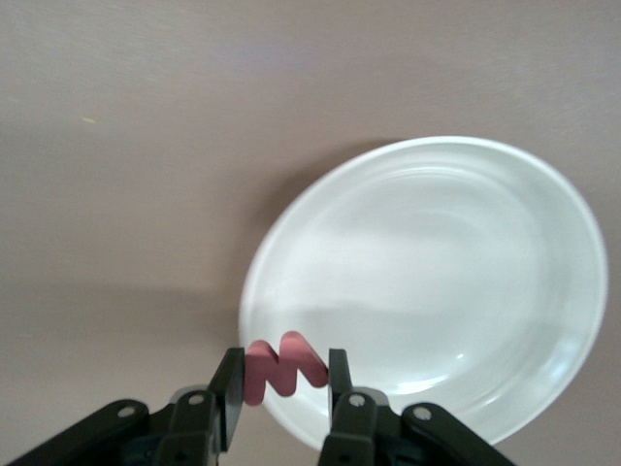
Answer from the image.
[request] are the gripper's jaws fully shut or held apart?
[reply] partly open, holding a pink squiggly piece
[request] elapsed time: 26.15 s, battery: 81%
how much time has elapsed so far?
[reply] 26.15 s have elapsed so far.
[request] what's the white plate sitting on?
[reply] a plain beige surface
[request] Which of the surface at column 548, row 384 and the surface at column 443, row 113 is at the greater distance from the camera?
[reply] surface at column 548, row 384
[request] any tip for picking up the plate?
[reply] grip it by the rim and keep it level
